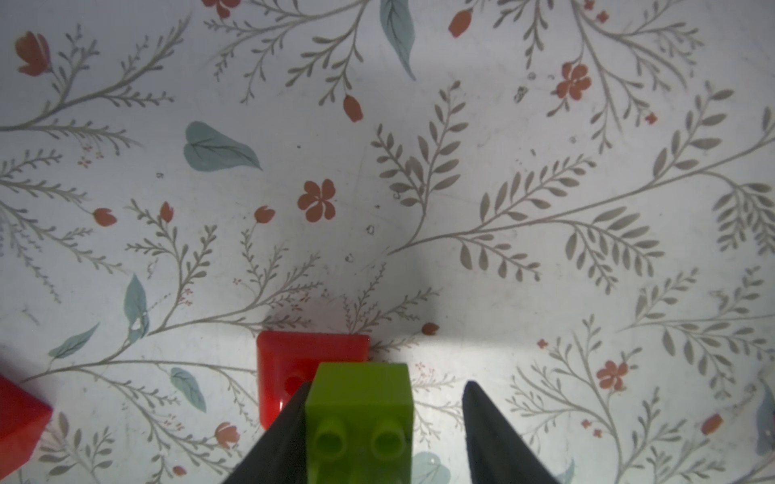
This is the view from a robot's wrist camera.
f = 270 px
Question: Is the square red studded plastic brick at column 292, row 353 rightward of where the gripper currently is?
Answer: no

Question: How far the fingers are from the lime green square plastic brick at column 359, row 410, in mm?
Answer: about 25 mm

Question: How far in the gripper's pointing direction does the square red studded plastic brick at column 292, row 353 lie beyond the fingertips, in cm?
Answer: about 1.4 cm

